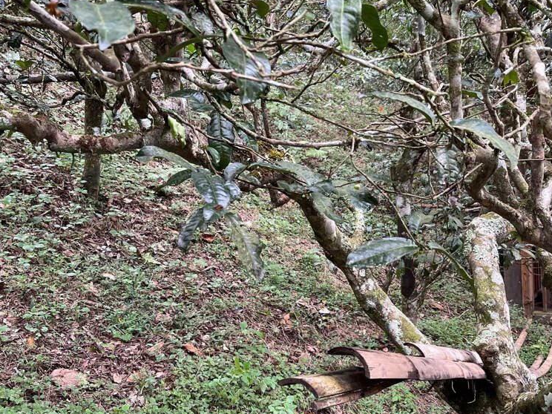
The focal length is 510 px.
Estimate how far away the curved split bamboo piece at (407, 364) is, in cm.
122.6
